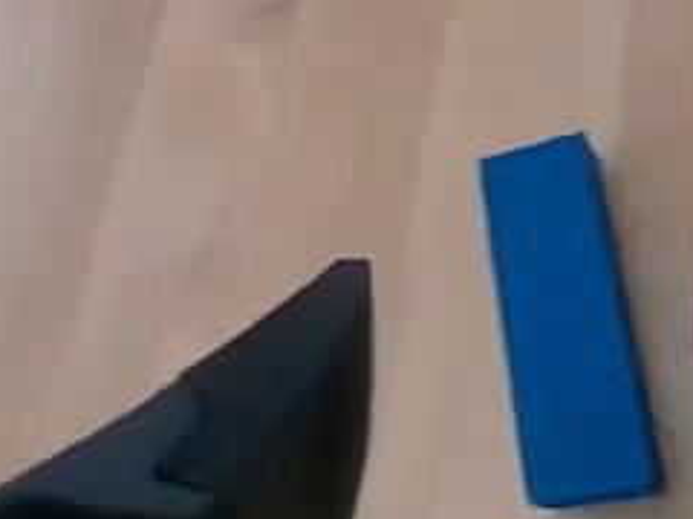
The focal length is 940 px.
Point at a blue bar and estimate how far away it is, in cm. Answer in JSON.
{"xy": [561, 321], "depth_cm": 18.1}
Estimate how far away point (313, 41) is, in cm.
25.3
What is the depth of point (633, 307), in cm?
19.2
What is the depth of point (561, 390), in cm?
17.6
